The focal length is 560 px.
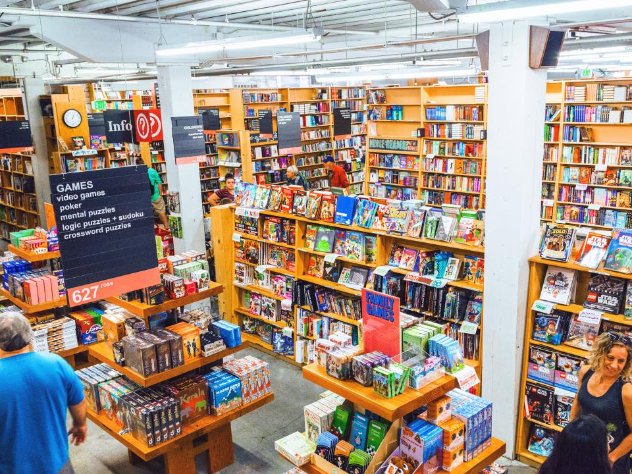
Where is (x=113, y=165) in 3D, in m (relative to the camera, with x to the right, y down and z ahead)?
(-4.52, -1.60, 12.48)

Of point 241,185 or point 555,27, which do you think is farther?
point 241,185

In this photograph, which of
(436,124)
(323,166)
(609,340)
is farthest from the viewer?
(323,166)

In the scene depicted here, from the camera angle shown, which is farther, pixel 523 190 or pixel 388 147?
pixel 388 147

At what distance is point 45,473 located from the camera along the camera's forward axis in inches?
132

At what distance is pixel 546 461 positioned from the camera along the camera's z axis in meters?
2.67

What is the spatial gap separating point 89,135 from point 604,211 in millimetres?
9476

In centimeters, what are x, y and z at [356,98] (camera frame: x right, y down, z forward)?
(111, -379, 1536)

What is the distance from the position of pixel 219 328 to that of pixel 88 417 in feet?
4.33

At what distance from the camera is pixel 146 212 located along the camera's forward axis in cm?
423

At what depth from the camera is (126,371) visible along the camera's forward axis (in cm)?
438

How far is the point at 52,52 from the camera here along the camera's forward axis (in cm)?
1516

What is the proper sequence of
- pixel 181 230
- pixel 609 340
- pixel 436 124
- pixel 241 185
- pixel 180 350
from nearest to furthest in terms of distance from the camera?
pixel 609 340, pixel 180 350, pixel 241 185, pixel 181 230, pixel 436 124

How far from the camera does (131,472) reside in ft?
16.0

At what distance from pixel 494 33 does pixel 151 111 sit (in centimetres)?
549

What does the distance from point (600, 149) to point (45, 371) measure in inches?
341

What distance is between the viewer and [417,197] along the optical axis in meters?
11.5

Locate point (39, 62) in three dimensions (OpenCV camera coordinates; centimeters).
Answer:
(-805, -507, 1622)

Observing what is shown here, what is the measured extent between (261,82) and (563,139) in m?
12.2

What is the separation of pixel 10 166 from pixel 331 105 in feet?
25.2

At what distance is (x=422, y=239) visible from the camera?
17.7 ft

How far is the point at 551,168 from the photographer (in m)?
9.77

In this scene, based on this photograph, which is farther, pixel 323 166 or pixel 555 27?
pixel 323 166
